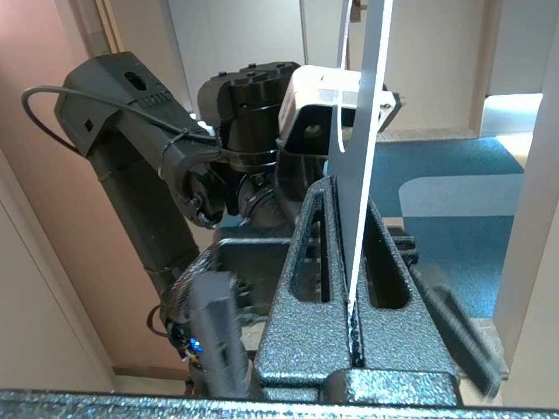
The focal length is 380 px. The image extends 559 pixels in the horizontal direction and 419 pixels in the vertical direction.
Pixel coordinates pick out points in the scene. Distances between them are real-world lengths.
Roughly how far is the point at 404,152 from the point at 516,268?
171.8 cm

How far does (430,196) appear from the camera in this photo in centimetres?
206.6

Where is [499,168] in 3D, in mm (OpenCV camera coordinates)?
(1325, -248, 2196)

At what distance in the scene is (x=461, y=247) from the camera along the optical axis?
1.66m

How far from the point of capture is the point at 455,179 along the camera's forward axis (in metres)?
2.19

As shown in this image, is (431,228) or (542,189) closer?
(542,189)

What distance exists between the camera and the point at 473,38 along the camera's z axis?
2501 millimetres

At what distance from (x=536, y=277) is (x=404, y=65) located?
2204mm

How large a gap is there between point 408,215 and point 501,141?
114.2cm

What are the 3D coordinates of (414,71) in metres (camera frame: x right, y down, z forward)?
(0.971, -0.992, 2.660)

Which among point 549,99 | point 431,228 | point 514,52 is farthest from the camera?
point 514,52

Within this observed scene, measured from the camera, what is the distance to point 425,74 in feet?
8.70

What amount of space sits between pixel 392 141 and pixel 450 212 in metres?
1.07

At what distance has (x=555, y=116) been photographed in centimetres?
78.2

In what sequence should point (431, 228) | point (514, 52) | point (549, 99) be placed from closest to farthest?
point (549, 99) < point (431, 228) < point (514, 52)

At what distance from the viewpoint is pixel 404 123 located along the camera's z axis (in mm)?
2831

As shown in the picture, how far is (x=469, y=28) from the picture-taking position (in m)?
2.48

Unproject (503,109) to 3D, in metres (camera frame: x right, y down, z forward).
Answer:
(1.580, -0.705, 2.567)

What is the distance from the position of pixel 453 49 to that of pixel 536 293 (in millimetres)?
2257

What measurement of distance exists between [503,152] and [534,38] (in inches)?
31.95

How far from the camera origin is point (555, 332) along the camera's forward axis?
0.71m

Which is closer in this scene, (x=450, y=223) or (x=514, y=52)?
(x=450, y=223)
